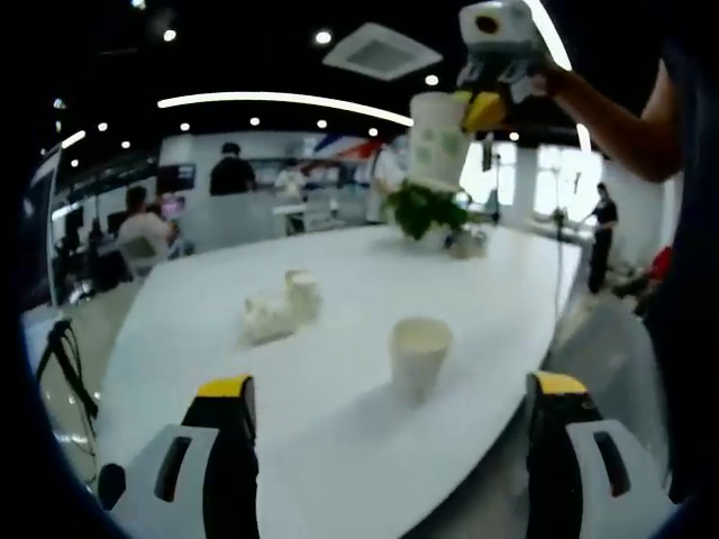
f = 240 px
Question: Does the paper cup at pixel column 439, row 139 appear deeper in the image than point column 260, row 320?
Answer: Nope

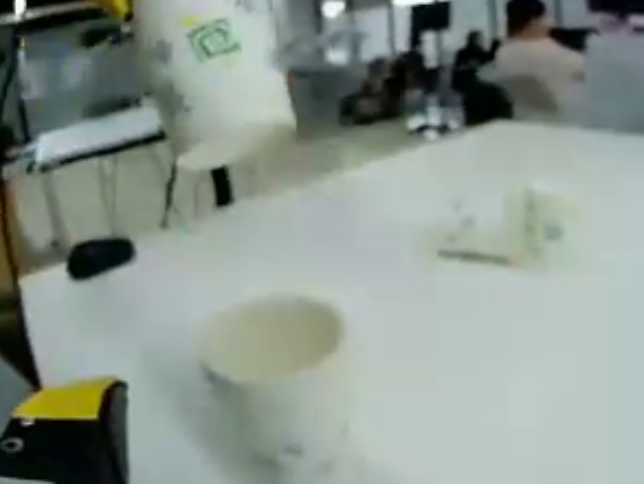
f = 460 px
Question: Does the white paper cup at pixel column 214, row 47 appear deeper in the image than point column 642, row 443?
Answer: Nope

